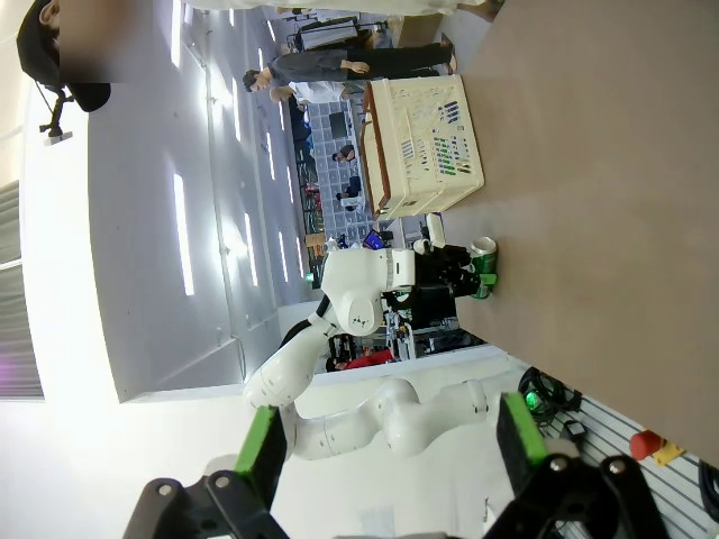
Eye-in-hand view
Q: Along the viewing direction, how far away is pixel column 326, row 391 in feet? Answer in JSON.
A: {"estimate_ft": 6}
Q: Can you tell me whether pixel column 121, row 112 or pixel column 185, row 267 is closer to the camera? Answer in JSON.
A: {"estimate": "pixel column 121, row 112"}
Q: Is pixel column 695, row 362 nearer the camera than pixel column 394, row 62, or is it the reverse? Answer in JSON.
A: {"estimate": "pixel column 695, row 362"}
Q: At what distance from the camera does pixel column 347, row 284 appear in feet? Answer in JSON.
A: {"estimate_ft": 3}
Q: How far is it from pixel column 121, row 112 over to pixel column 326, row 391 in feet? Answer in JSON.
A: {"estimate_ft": 7}
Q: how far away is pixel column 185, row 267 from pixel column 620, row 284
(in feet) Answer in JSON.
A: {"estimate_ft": 10}
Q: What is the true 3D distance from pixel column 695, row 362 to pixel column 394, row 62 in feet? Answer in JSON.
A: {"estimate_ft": 9}
